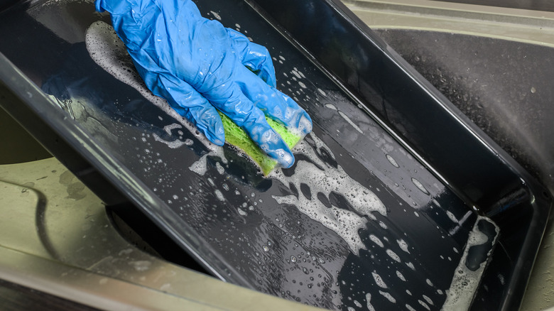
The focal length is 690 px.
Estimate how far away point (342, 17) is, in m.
0.79
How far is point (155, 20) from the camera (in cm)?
66.4
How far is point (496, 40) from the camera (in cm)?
79.1
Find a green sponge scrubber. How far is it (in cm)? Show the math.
Position in the image: (251, 146)
Opposite edges: (225, 133), (291, 148)
Apparent span = √((291 − 225)² + (148 − 133)²) = 68 px
Physical span ≈ 7.0 cm
Distance from the camera = focal length × physical span ÷ apparent span = 690 × 7.0 ÷ 68 = 71.0 cm
